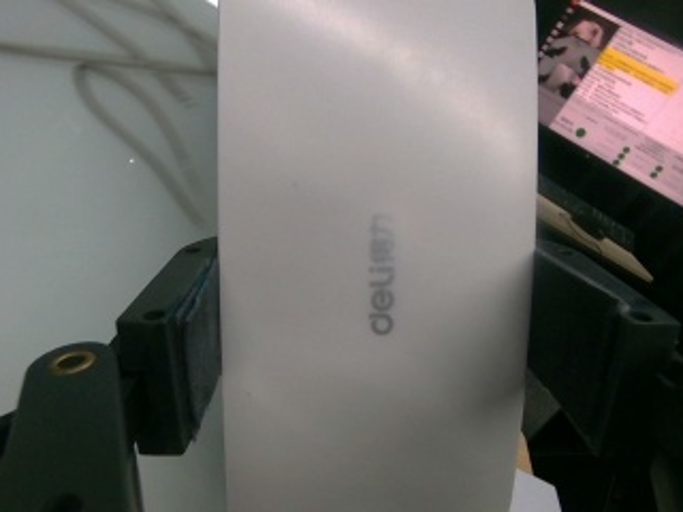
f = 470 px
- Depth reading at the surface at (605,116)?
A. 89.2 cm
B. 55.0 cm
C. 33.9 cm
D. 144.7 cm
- D
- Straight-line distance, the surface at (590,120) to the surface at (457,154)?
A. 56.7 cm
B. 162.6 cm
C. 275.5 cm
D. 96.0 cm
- B
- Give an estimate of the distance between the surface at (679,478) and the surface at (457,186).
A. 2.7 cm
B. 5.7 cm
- B
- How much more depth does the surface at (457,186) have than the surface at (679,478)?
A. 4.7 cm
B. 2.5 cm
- B
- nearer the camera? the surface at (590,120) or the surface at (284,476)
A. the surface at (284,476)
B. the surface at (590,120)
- A
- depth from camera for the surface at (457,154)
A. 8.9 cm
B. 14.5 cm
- A
